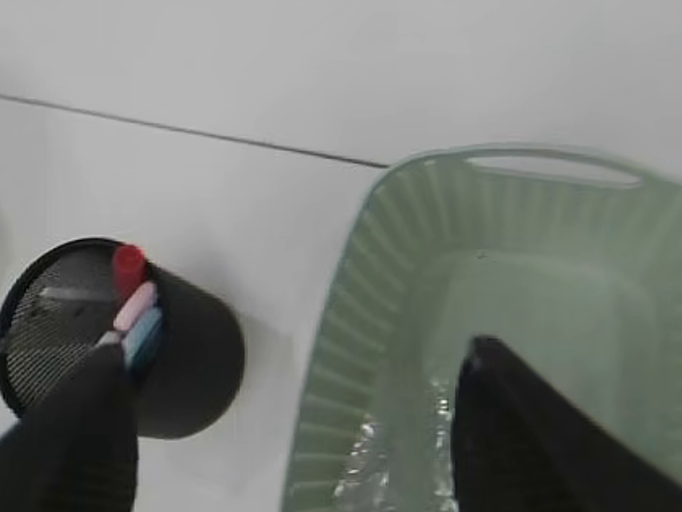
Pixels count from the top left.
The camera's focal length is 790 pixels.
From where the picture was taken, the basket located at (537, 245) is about 0.395 m away.
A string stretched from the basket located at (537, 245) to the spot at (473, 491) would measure 0.296 m.
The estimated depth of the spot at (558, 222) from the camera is 0.370 m.
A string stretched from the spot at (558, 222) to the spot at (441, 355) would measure 0.087 m.
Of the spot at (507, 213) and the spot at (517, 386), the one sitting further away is the spot at (507, 213).
